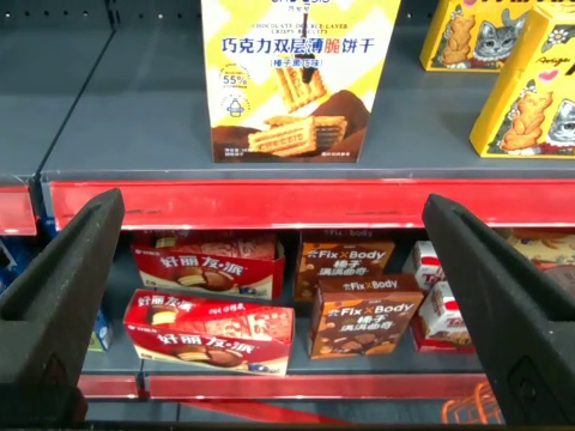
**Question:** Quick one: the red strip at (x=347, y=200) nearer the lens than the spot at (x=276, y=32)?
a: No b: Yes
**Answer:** a: No

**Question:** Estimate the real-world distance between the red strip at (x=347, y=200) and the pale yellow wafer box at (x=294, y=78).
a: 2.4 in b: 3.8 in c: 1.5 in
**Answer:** b: 3.8 in

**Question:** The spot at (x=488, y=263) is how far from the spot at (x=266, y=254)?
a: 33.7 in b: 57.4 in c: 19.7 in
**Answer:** c: 19.7 in

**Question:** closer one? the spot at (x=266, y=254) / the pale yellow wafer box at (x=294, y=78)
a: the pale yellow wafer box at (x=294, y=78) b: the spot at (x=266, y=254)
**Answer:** a: the pale yellow wafer box at (x=294, y=78)

